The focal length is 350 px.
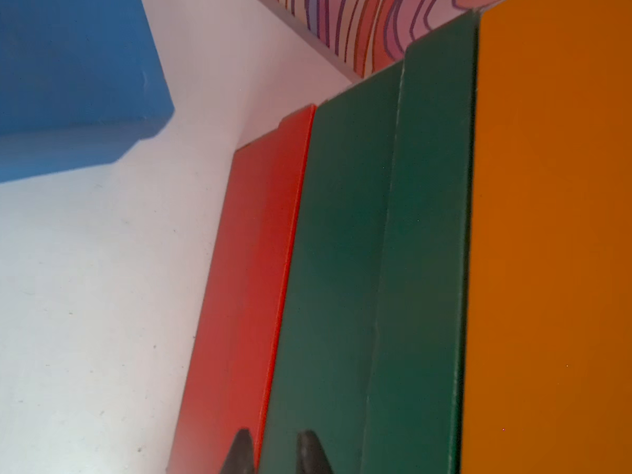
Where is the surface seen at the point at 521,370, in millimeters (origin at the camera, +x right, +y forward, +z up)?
(74, 139, -46)

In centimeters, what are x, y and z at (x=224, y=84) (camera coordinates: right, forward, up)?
(-9.6, 35.9, 14.7)

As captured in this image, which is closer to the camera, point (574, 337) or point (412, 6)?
point (574, 337)

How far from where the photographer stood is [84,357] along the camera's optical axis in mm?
245

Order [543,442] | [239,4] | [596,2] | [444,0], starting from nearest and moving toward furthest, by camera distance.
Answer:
[543,442] < [596,2] < [239,4] < [444,0]

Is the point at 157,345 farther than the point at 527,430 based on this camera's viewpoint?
Yes

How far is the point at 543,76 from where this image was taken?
165mm

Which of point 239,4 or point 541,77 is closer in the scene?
point 541,77

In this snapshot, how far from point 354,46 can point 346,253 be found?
15.54 inches

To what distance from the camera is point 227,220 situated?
327 mm

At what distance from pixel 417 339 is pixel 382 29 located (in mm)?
435

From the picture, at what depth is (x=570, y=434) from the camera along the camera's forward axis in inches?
4.95

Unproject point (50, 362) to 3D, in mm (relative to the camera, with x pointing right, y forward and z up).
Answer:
(-193, 229, -85)

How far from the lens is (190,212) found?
31.8 centimetres

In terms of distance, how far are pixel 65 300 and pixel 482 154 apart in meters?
0.281

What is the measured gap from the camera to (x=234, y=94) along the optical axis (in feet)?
1.203

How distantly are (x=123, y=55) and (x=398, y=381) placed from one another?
20.5cm

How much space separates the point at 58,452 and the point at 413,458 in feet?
0.807

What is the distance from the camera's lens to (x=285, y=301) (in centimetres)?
23.4

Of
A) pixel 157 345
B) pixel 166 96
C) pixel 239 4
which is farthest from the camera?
pixel 239 4

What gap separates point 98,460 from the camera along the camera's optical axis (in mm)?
245

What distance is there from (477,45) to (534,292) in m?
0.118

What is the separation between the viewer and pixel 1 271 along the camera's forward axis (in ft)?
0.704
